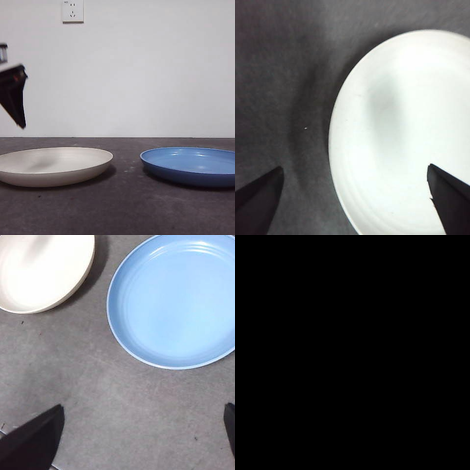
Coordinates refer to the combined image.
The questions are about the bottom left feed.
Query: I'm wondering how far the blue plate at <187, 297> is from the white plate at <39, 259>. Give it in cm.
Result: about 26.4 centimeters
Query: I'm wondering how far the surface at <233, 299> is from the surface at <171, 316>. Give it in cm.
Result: about 8.1 centimeters
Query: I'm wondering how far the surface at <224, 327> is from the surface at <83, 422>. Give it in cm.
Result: about 21.8 centimeters
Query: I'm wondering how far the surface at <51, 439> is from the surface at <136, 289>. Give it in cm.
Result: about 29.9 centimeters
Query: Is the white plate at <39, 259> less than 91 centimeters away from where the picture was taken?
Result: yes
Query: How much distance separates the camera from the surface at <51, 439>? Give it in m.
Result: about 0.111 meters
